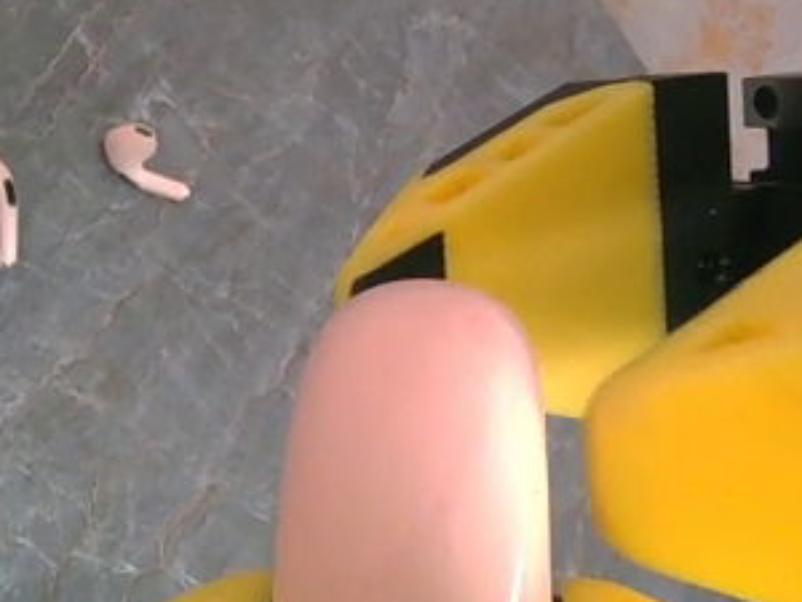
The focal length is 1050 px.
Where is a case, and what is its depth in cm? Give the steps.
Pixel: (410, 568)
Edge pixels: (274, 577), (552, 577)
Size in the image = 552 − 274 = 278 px
True size ≈ 1.9 cm
Distance = focal length × true size / size in the image = 1050 × 1.9 / 278 = 7.2 cm
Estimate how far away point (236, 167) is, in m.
0.372
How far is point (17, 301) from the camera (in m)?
0.294
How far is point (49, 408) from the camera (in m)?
0.288
